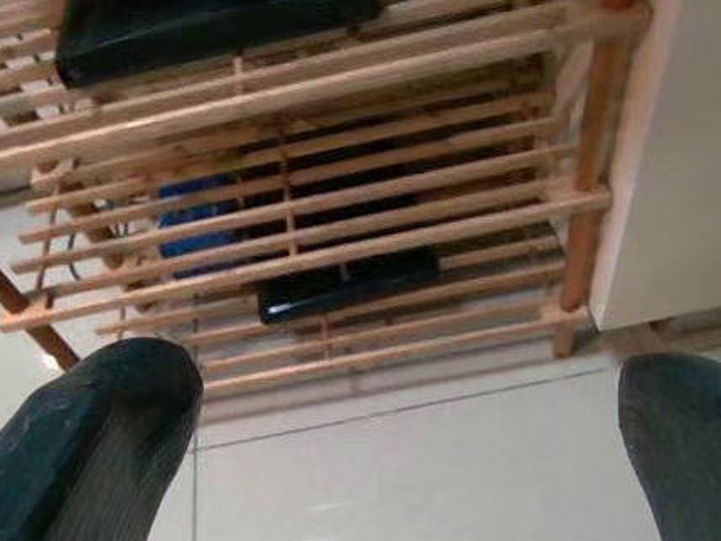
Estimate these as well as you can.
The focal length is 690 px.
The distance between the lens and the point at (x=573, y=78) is 0.644m.
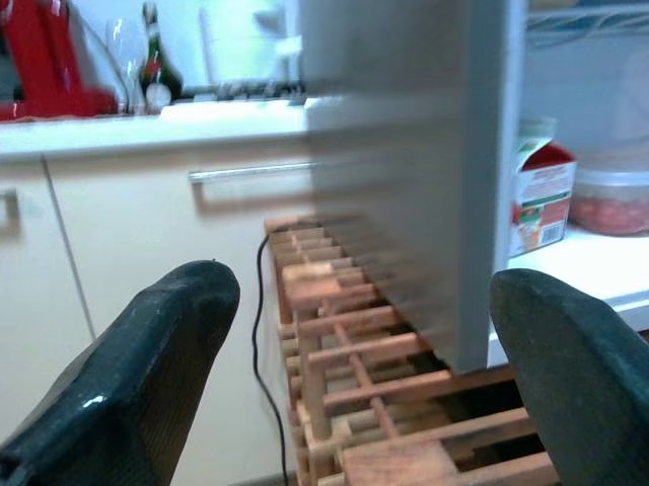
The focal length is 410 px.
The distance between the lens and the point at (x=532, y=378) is 0.085m.
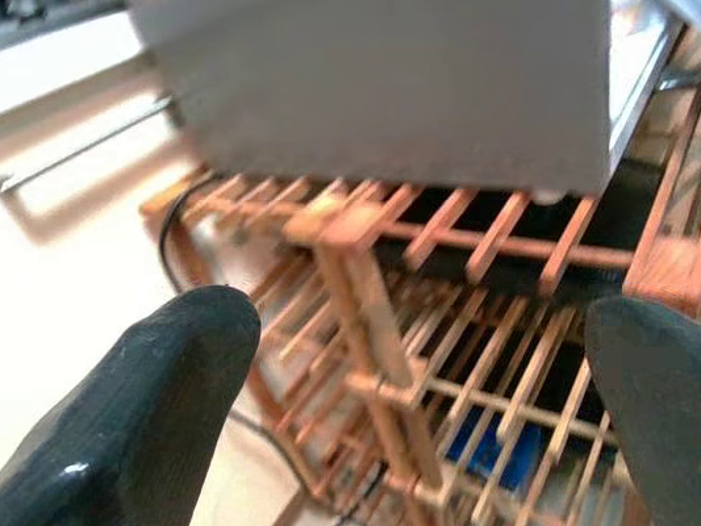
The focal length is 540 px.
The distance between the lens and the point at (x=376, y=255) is 0.427m.
